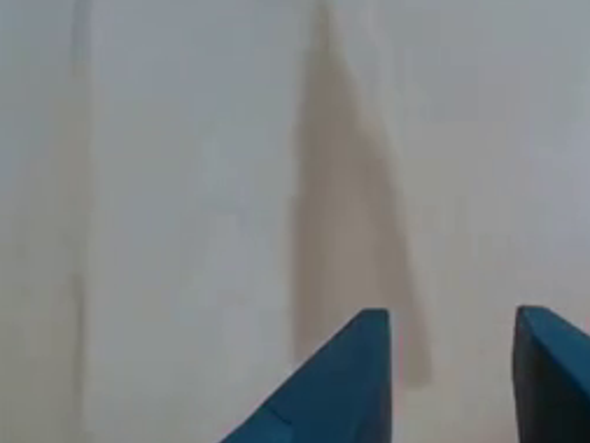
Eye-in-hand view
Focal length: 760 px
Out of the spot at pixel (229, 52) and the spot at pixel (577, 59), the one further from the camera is the spot at pixel (229, 52).
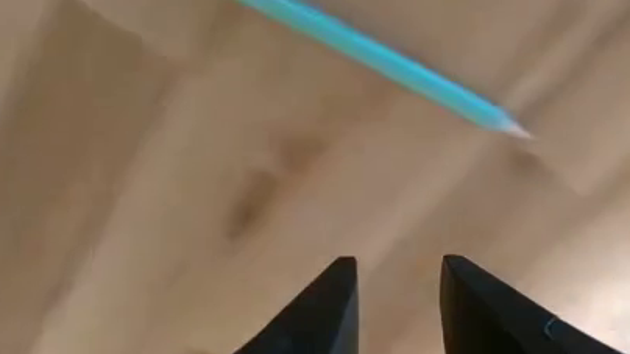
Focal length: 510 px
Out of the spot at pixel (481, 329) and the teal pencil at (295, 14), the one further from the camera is the teal pencil at (295, 14).
